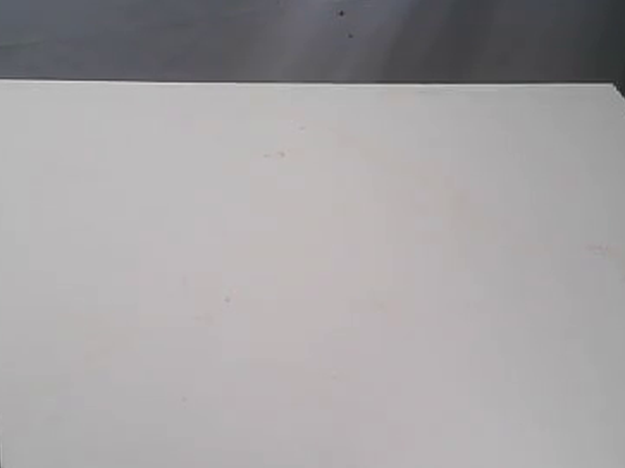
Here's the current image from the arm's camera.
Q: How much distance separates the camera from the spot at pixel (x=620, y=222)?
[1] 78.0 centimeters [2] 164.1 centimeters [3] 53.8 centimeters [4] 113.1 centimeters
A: 3
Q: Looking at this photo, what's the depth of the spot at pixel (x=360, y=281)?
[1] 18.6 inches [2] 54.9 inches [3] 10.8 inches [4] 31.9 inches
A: 1
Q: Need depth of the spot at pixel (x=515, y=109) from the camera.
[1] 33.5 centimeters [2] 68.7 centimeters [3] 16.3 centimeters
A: 2
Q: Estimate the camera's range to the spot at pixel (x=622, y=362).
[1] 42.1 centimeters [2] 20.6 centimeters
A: 1
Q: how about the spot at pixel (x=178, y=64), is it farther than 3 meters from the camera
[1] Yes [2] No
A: 2
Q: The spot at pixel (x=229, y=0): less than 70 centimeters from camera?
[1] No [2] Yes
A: 1
